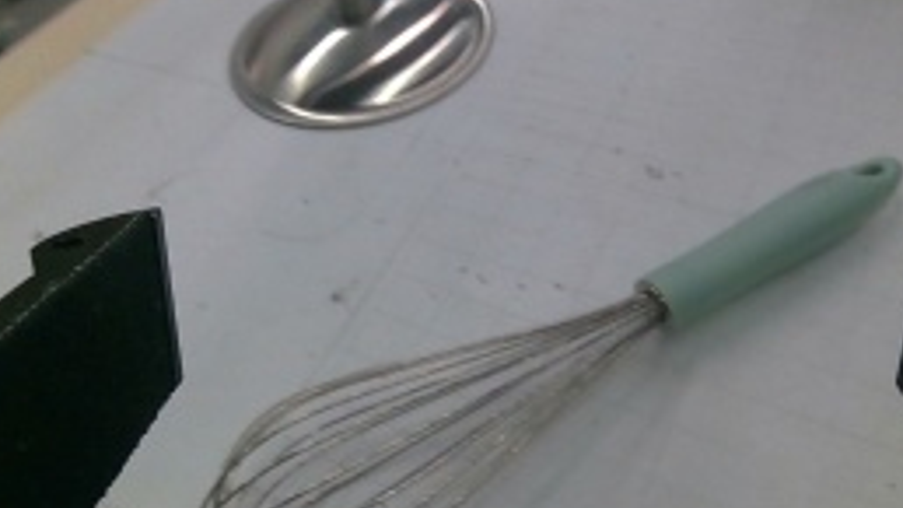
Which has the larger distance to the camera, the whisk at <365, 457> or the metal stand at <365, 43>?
Measured from the camera, the farther of the whisk at <365, 457> and the metal stand at <365, 43> is the metal stand.
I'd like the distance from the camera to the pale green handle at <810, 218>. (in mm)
From where the picture was taken, the pale green handle at <810, 218> is about 280 mm away.
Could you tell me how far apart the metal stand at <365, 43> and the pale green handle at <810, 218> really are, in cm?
Measured in 3D, the distance from the metal stand at <365, 43> to the pale green handle at <810, 218> is 24 cm.
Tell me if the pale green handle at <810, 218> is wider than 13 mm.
yep
